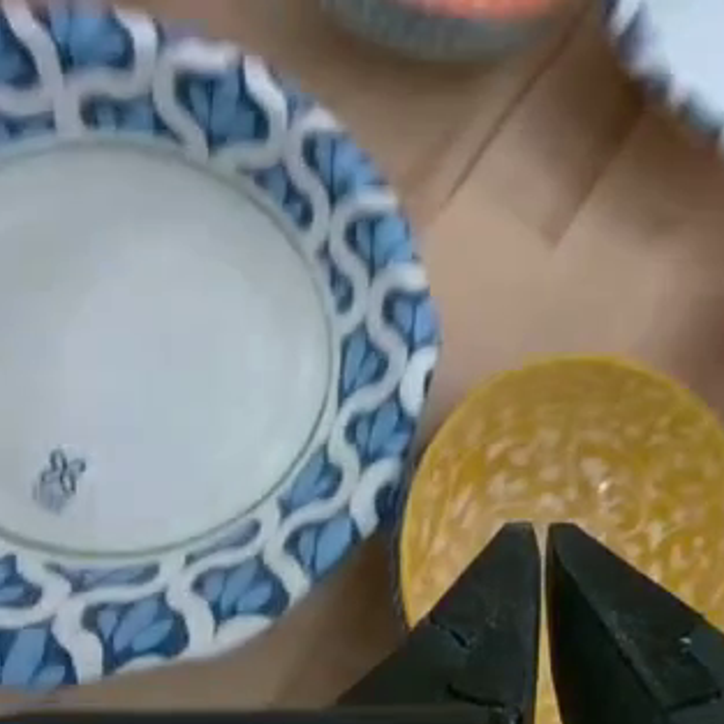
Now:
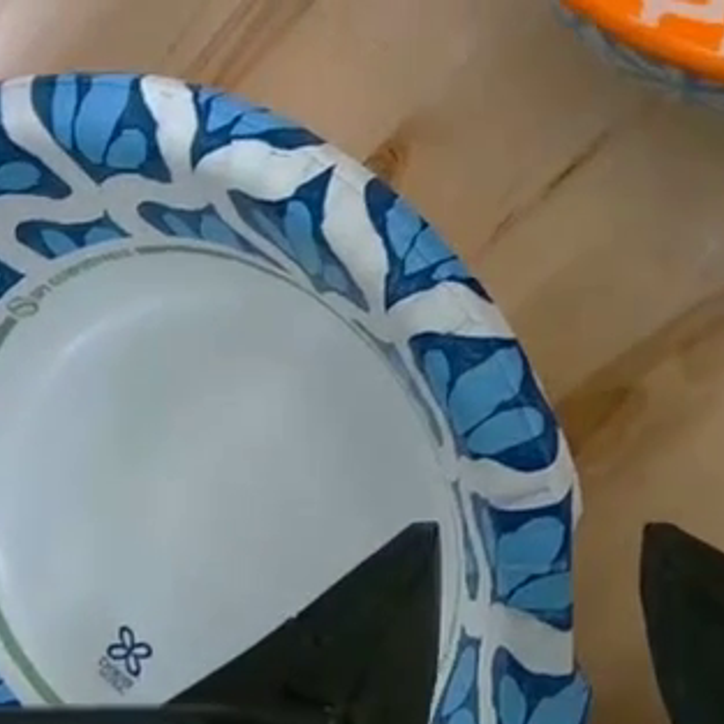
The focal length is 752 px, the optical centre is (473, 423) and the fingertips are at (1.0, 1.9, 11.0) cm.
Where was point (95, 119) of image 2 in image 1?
[84, 20]
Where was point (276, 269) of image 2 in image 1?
[173, 152]
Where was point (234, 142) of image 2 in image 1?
[185, 36]
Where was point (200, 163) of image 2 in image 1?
[163, 50]
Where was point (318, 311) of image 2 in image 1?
[218, 192]
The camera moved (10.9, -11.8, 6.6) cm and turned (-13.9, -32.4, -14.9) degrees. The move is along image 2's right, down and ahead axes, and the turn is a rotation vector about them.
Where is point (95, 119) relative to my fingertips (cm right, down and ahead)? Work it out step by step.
In image 1: (84, 20)
Lens distortion: small
With the camera's turn undone = (84, 20) rotated by (13.9, 32.4, 14.9) degrees = (660, -248)
Parallax in x = 660 - 95 = 565 px
Pixels from centre = 660 - 473 = 187 px
Depth = (focal length * move right - pixels from centre * move ahead) / parallax = (752 * 10.9 - 187 * 6.6) / 565 = (8196.8 - 1234.2) / 565 = 6962.6 / 565 = 12.3 cm
Right of the camera = (x - centre x) * depth / focal length = (95 - 473) * 12.3 / 752 = -6.2 cm
Down from the camera = (y - centre y) * depth / focal length = (119 - 423) * 12.3 / 752 = -5.0 cm
Offset = (right, down, depth) - fingertips = (-6.2, -5.0, 12.3) - (1.0, 1.9, 11.0) = (-7.2, -6.9, 1.3) cm
Would the fingertips close on that exact spot? no
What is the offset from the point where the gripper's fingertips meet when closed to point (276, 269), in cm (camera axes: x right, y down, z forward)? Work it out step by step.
In image 1: (173, 152)
Lens distortion: small
With the camera's turn undone = (173, 152) rotated by (13.9, 32.4, 14.9) degrees = (716, -86)
Parallax in x = 716 - 276 = 440 px
Pixels from centre = 716 - 473 = 243 px
Depth = (focal length * move right - pixels from centre * move ahead) / parallax = (752 * 10.9 - 243 * 6.6) / 440 = (8196.8 - 1603.8) / 440 = 6593 / 440 = 15.0 cm
Right of the camera = (x - centre x) * depth / focal length = (276 - 473) * 15.0 / 752 = -3.9 cm
Down from the camera = (y - centre y) * depth / focal length = (269 - 423) * 15.0 / 752 = -3.1 cm
Offset = (right, down, depth) - fingertips = (-3.9, -3.1, 15.0) - (1.0, 1.9, 11.0) = (-4.9, -5.0, 4.0) cm
Would the fingertips close on that exact spot? no
